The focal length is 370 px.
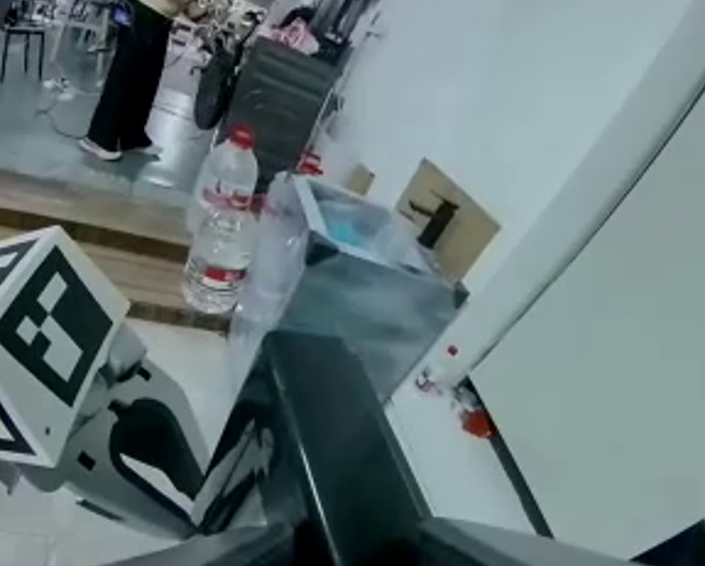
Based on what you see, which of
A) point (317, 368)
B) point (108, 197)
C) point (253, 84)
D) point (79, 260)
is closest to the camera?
point (317, 368)

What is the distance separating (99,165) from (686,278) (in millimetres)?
2728

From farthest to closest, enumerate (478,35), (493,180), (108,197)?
(108,197)
(478,35)
(493,180)

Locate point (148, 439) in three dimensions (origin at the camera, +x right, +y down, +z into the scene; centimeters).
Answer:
(-14.0, 10.2, 21.8)

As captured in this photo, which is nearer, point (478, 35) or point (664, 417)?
point (664, 417)

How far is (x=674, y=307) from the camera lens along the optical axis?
764 millimetres

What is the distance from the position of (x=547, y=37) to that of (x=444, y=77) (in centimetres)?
57.7

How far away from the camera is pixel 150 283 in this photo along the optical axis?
1535 mm

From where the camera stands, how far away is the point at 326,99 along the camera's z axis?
2142 millimetres

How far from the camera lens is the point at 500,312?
1.170 meters

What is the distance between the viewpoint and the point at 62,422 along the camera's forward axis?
0.421ft

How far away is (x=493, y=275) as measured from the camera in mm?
1075

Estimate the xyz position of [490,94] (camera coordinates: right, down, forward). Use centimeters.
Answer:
(50.6, -71.4, 129.9)

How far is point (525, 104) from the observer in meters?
1.137

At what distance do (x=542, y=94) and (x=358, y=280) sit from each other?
84.7 cm

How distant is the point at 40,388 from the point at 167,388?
0.109 metres

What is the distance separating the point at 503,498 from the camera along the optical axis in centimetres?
105.3

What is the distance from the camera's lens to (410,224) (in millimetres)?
1427

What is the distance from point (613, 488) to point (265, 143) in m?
2.262

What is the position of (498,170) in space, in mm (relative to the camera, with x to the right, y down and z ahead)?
(472, -378, 1172)

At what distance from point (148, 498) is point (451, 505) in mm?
1078

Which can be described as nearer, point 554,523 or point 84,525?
point 84,525

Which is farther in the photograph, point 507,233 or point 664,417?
point 507,233
